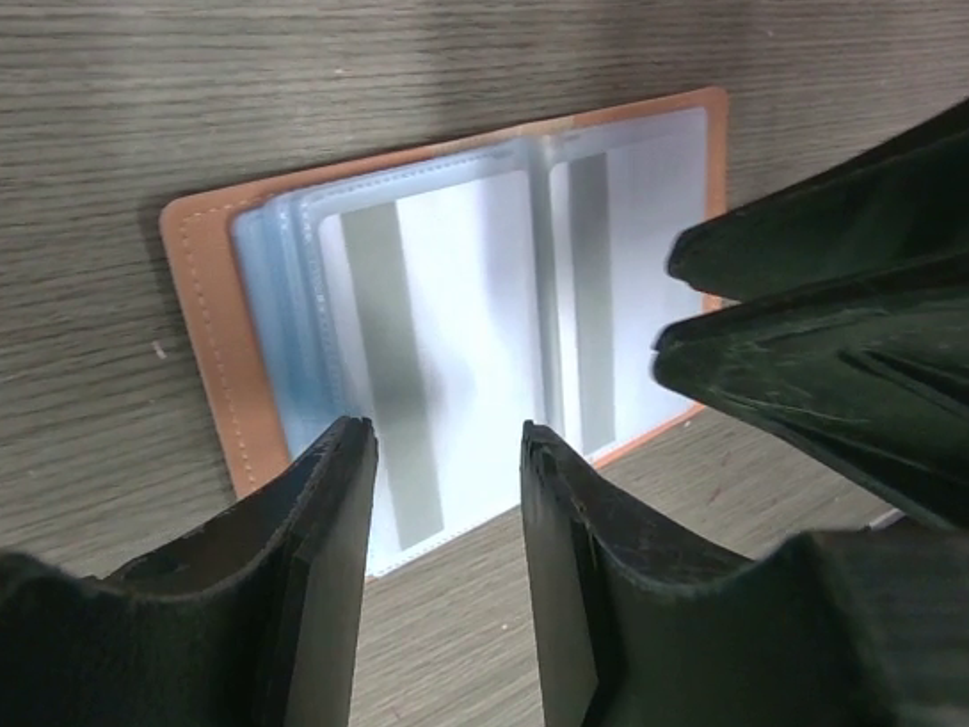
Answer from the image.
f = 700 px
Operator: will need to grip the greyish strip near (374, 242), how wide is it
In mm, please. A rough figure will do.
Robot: About 12 millimeters
